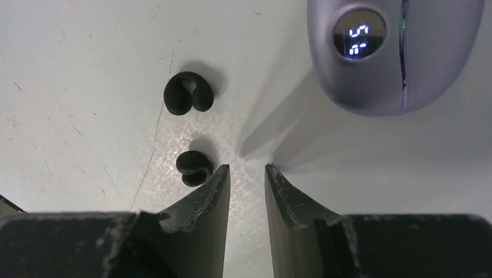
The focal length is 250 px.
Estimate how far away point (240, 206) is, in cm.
17.9
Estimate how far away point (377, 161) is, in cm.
12.4
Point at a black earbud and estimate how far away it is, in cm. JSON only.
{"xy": [180, 101], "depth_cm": 13.3}
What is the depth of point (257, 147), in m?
0.14
